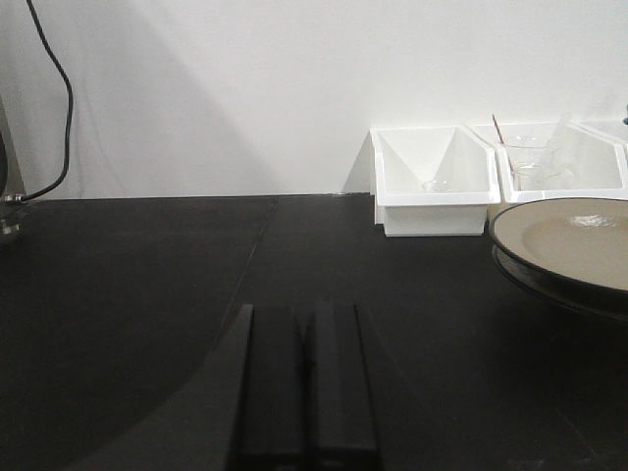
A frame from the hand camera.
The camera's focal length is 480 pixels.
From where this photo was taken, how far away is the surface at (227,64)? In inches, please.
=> 32.3 inches.
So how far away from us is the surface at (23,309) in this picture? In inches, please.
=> 21.5 inches.
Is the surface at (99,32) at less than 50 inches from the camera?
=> Yes.
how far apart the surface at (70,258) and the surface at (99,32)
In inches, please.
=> 15.6 inches.
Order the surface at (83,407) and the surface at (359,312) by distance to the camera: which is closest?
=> The surface at (359,312).
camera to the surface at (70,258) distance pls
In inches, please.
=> 26.3 inches.
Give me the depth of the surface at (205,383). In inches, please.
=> 3.4 inches.
